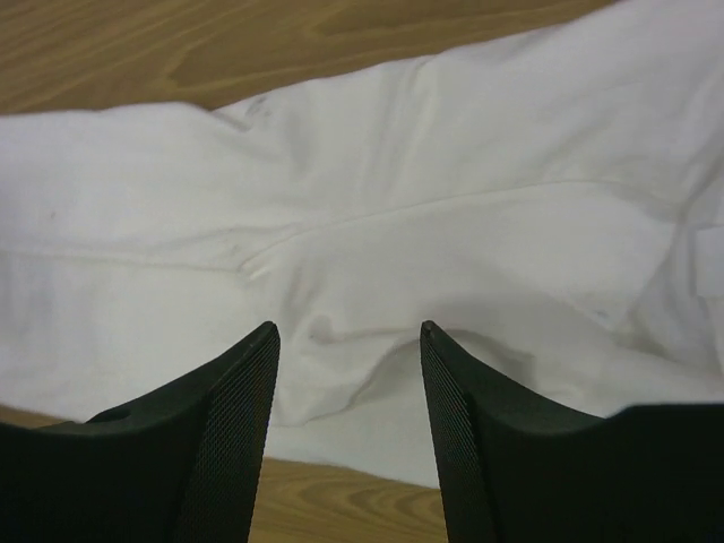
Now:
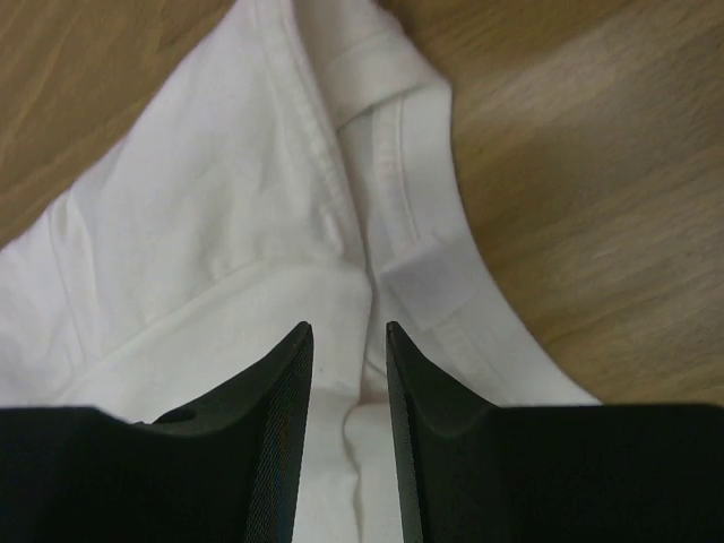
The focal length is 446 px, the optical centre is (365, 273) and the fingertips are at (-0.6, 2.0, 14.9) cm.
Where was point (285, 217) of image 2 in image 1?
[667, 151]
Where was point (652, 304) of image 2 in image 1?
out of view
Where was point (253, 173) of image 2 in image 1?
[671, 102]
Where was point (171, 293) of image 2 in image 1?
[497, 177]
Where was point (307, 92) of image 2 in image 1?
out of view
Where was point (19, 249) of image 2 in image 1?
[323, 88]
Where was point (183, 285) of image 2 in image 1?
[513, 174]
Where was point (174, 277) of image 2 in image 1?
[510, 164]
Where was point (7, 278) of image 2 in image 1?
[299, 107]
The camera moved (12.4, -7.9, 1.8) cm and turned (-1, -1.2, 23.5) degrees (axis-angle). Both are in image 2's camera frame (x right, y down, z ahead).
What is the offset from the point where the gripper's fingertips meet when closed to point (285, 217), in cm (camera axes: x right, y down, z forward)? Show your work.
Same point in image 1: (667, 151)
Lens distortion: small
Without the rotation = (667, 151) rotated by (1, 1.2, -23.5) degrees = (606, 26)
Parallax in x = 606 − 285 = 321 px
Pixels from centre = 606 − 365 = 241 px
Depth = (focal length × move right − pixels from centre × move ahead) / parallax = (446 × 12.4 − 241 × 1.8) / 321 = (5530.4 − 433.8) / 321 = 5096.6 / 321 = 15.9 cm
Right of the camera = (x − centre x) × depth / focal length = (285 − 365) × 15.9 / 446 = -2.9 cm
Down from the camera = (y − centre y) × depth / focal length = (217 − 273) × 15.9 / 446 = -2.0 cm
From the fingertips = (right, down, depth) − fingertips = (-2.9, -2.0, 15.9) − (-0.6, 2.0, 14.9) = (-2.3, -4.0, 1.0) cm
Would closing now pinch that exact spot? no
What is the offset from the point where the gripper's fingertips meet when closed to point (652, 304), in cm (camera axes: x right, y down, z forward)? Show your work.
Same point in image 1: out of view, so can't triangulate
Depth by eye ≈ 15.1 cm
Right of the camera ≈ 9.9 cm
Down from the camera ≈ 1.1 cm
From the fingertips = (right, down, depth) − fingertips = (9.9, 1.1, 15.1) − (-0.6, 2.0, 14.9) = (10.5, -0.9, 0.2) cm
Would closing now pinch that exact spot? no
